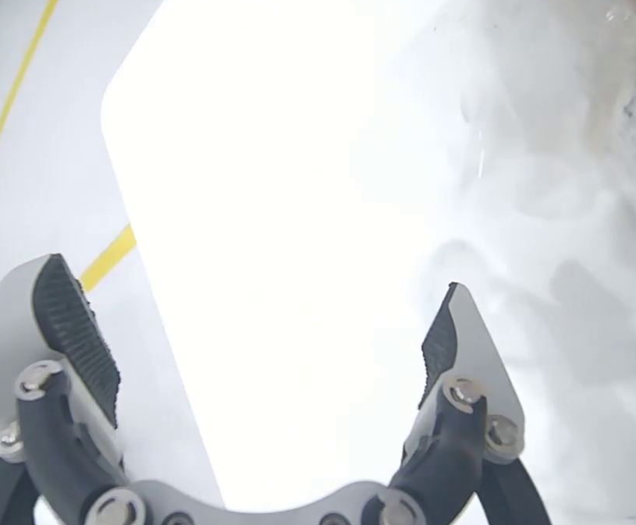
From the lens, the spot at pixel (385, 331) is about 11.3 inches away.
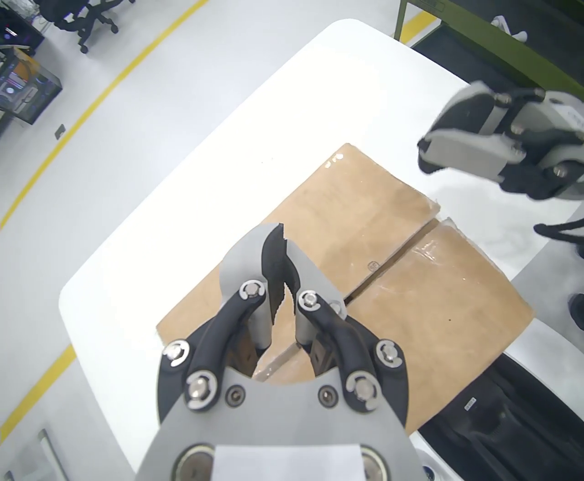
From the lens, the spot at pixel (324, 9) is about 49.4 inches away.
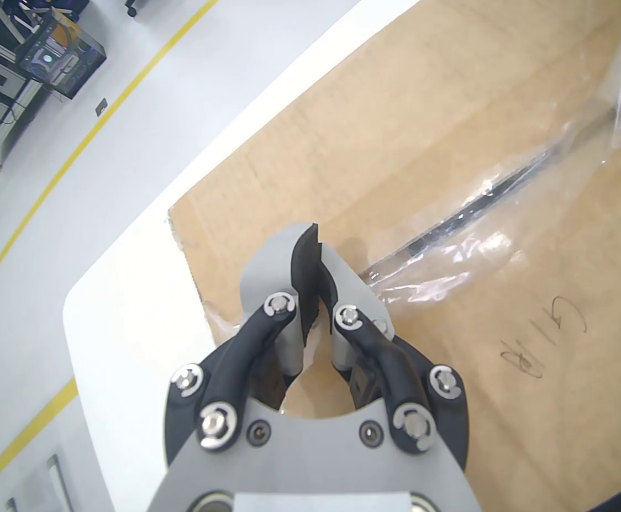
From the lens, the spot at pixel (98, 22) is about 85.9 inches away.
